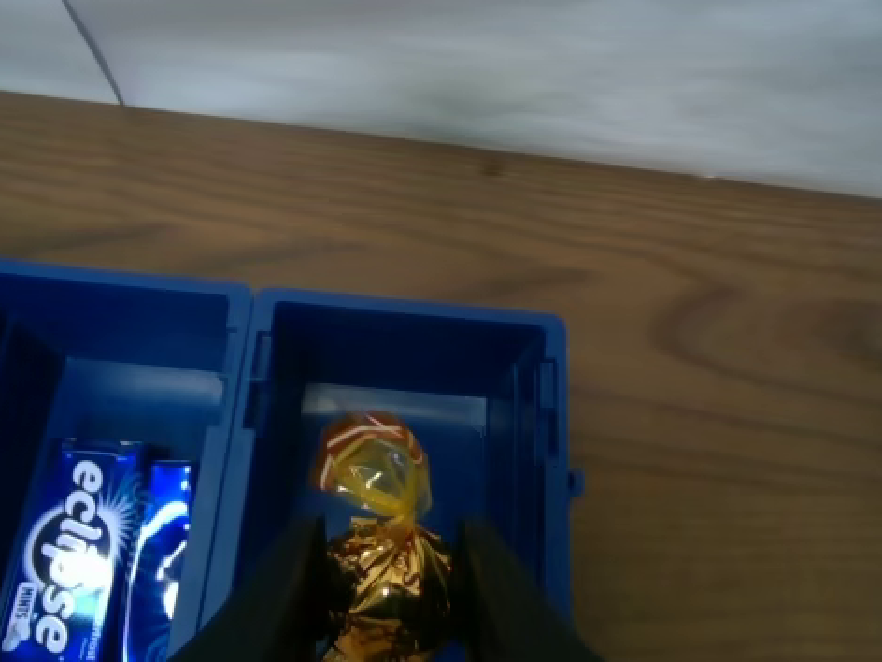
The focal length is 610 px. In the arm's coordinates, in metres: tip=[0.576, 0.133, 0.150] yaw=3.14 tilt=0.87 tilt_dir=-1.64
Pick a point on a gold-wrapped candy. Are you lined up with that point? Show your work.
Gold-wrapped candy: pixel (391, 558)
Where the gripper would land if lowered vertically: (404, 519)
Gap right in the picture ≈ -0.003 m
Gap up in the picture ≈ -0.006 m
Picture right, in the arm's axes = (cos(yaw), sin(yaw)) = (cos(3.14), sin(3.14)) = (-1.000, 0.002)
Picture up, in the arm's axes = (-sin(yaw), cos(yaw)) = (-0.002, -1.000)
Move = gap right · picture right + gap up · picture up = -0.003 · (-1.000, 0.002) + (-0.006) · (-0.002, -1.000) = (0.003, 0.006) m
New position = tip + move = (0.576, 0.133) + (0.003, 0.006) = (0.579, 0.139) m
Length of the move = √(0.003² + 0.006²) = 0.007 m
Lined up (within 0.02 m)? 0.007 < 0.02, so yes
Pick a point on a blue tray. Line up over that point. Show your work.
Blue tray: pixel (453, 365)
Where the gripper would land if lowered vertically: (404, 519)
Gap right in the picture ≈ 0.027 m
Gap up in the picture ≈ 0.066 m
Picture right, in the arm's axes = (cos(yaw), sin(yaw)) = (cos(3.14), sin(3.14)) = (-1.000, 0.002)
Picture up, in the arm's axes = (-sin(yaw), cos(yaw)) = (-0.002, -1.000)
Move = gap right · picture right + gap up · picture up = 0.027 · (-1.000, 0.002) + 0.066 · (-0.002, -1.000) = (-0.027, -0.066) m
New position = tip + move = (0.576, 0.133) + (-0.027, -0.066) = (0.549, 0.067) m
Length of the move = √((-0.027)² + (-0.066)²) = 0.071 m
Lined up to begin with (within 0.02 m)? 0.071 ≥ 0.02, so no
